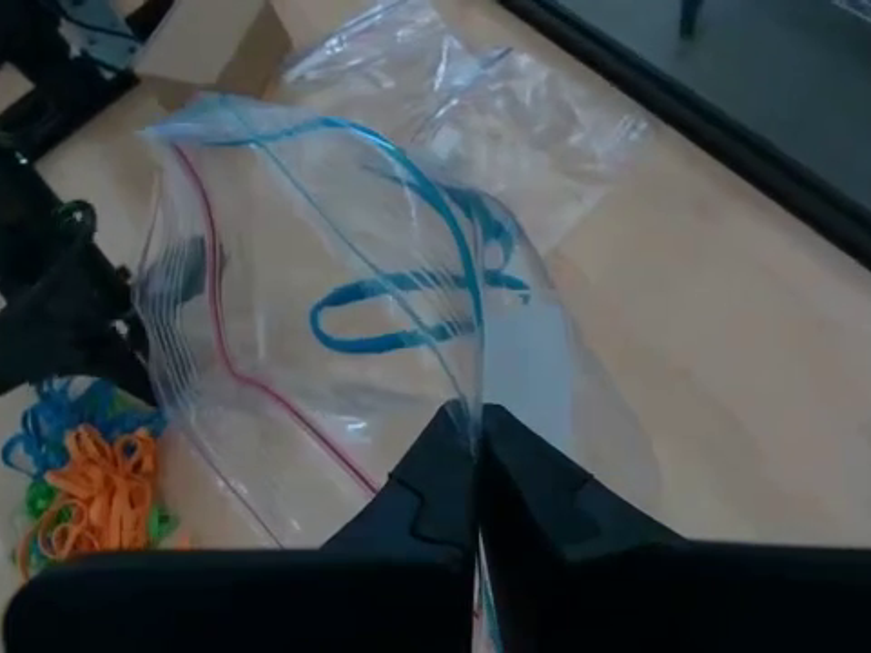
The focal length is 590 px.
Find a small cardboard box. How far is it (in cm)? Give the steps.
Location: (218, 42)
Edges: (139, 60), (288, 38)
Apparent size = √((288 − 139)² + (60 − 38)²) = 151 px
Physical size ≈ 13.9 cm
Depth = focal length × physical size ÷ apparent size = 590 × 13.9 ÷ 151 = 54.3 cm
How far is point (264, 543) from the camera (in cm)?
39.7
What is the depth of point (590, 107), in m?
0.455
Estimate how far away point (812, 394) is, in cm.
34.4
